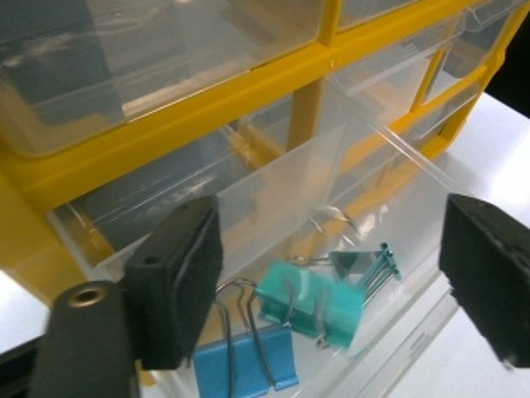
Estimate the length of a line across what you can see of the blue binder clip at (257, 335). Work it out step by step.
True size: about 3.3 cm
Edges: (206, 344), (290, 330)
Size in pixels = sqrt((290 - 206)^2 + (344 - 330)^2) = 85 px
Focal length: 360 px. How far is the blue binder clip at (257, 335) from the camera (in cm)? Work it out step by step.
Distance = focal length * true size / size in pixels = 360 * 3.3 / 85 = 14.0 cm
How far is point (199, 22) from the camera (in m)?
0.108
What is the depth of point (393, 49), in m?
0.183
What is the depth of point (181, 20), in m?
0.104
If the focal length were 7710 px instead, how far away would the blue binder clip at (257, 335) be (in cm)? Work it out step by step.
Distance = focal length * true size / size in pixels = 7710 * 3.3 / 85 = 299.3 cm
